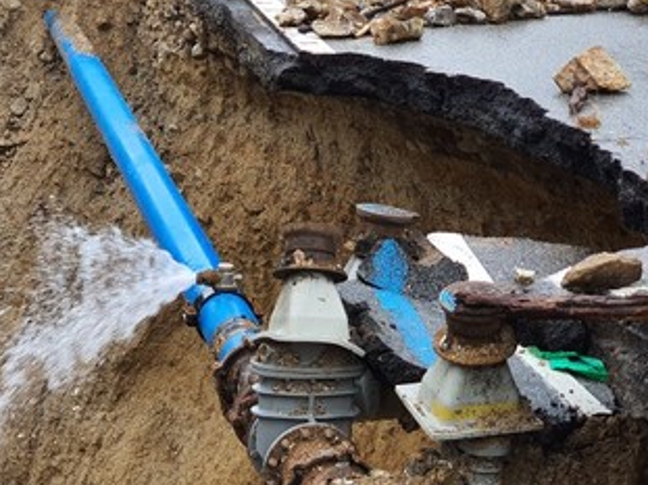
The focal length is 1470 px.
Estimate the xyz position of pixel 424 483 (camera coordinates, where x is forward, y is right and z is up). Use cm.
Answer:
(347, 24, -57)

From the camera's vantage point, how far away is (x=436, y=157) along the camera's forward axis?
19.7ft

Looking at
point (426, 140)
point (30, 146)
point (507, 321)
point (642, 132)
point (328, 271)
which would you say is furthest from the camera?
point (30, 146)

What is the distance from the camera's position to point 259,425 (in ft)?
12.7

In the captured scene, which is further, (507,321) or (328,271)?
(328,271)

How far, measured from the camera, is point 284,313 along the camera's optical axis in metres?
3.90

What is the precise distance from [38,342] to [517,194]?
233 centimetres

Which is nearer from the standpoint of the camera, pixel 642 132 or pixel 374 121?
pixel 642 132

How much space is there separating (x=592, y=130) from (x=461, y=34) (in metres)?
1.26

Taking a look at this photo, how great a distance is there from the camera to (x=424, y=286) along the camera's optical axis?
416 centimetres

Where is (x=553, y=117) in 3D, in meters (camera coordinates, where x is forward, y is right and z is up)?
(5.16, 0.79, 0.43)

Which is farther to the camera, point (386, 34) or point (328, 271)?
point (386, 34)

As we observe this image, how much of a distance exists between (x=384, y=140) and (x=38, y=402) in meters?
1.89

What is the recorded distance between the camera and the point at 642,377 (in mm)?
3516

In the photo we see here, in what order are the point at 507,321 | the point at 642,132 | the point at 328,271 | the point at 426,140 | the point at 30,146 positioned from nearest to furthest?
the point at 507,321, the point at 328,271, the point at 642,132, the point at 426,140, the point at 30,146

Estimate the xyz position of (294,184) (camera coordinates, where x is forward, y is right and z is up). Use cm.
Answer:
(655, -13, 26)

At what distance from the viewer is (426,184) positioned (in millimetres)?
6108

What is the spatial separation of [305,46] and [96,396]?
180cm

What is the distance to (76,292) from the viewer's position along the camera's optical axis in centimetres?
678

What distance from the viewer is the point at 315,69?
18.9ft

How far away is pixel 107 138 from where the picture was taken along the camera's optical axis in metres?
6.33

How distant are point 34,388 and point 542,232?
92.6 inches

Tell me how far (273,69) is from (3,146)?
2.19 m
